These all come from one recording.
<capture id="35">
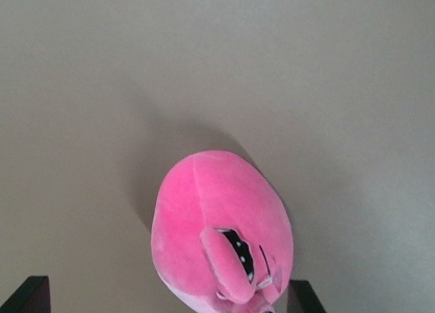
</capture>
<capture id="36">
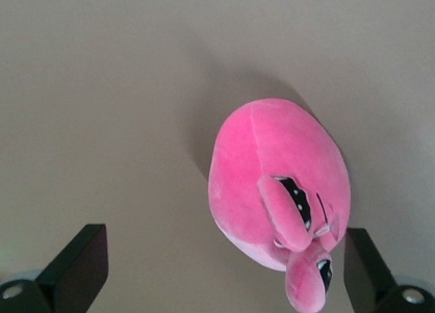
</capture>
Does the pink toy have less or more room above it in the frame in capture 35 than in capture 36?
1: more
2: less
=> 1
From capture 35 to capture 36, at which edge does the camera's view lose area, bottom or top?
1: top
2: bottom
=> 1
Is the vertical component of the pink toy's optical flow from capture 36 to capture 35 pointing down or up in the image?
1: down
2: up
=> 1
